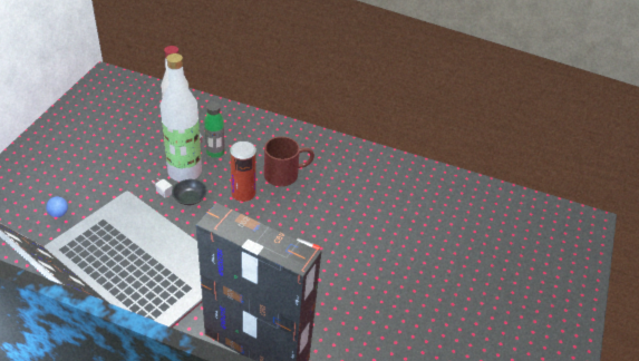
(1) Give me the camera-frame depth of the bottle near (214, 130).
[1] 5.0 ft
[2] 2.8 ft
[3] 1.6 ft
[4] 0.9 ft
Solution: 1
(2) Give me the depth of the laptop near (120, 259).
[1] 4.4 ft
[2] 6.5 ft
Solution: 1
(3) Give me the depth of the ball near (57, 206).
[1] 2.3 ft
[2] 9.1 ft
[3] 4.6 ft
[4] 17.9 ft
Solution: 3
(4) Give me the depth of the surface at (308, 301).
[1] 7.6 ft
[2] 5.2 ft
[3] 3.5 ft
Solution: 3
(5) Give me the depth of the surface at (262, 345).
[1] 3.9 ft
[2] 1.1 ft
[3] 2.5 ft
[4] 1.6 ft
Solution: 1
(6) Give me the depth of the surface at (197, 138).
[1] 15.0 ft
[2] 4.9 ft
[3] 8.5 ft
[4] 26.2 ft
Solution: 2
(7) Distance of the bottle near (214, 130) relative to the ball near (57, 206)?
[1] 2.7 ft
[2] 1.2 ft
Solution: 2
